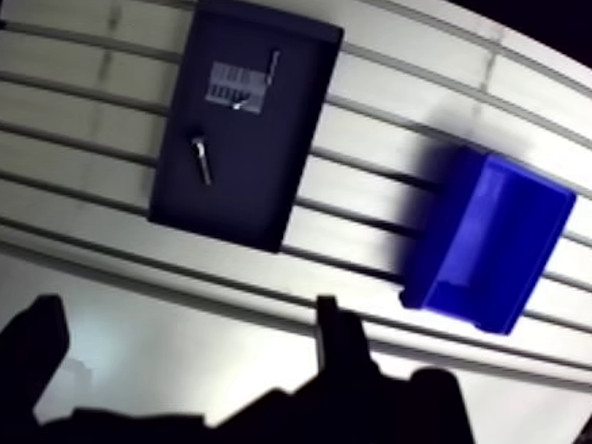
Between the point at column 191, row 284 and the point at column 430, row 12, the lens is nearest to the point at column 430, row 12.
